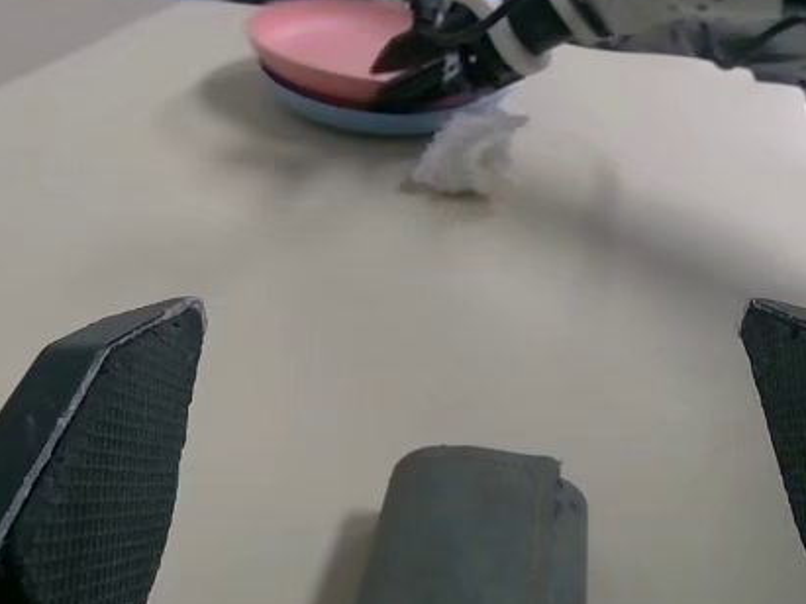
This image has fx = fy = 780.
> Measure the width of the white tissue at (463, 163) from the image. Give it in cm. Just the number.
4.4
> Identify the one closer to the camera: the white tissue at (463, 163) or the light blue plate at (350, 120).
white tissue
